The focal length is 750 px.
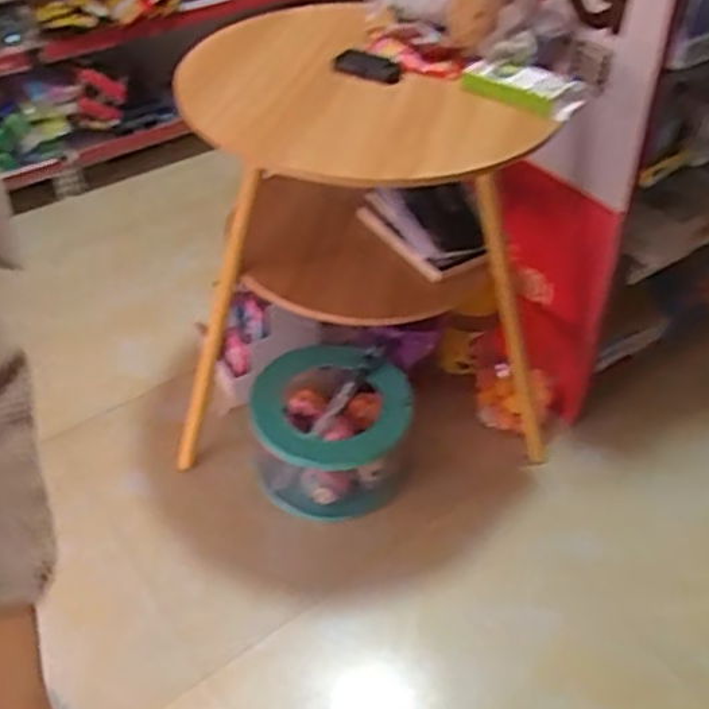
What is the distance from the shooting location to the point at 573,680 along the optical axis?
119.3 centimetres

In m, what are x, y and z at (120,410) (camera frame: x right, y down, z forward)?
(-0.480, 0.115, 1.536)

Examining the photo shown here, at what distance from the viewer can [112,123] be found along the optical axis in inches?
75.58

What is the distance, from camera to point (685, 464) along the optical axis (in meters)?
1.44

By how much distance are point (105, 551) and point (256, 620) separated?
0.980 feet

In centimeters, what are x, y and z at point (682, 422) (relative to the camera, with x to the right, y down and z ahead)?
(64.4, 13.3, 149.8)

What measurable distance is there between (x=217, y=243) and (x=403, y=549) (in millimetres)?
829

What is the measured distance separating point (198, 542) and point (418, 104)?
81.1cm

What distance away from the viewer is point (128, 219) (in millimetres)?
1905

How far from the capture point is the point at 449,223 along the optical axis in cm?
124.1

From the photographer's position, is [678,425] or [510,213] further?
[678,425]

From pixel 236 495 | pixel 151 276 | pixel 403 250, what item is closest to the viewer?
pixel 403 250

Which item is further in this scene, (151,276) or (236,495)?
(151,276)

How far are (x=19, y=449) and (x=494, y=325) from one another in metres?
1.11

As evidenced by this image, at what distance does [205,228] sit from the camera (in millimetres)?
1796

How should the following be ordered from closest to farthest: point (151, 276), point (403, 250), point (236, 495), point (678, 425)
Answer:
point (403, 250), point (236, 495), point (678, 425), point (151, 276)

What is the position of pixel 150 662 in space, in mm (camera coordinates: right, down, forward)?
(-317, 477, 1171)

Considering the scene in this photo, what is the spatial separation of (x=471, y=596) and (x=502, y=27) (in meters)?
0.90

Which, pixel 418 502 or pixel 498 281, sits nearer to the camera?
pixel 498 281

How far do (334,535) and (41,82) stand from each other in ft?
4.32

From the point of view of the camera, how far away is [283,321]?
1350 mm

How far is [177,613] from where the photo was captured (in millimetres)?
1229

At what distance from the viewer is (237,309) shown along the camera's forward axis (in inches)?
56.44
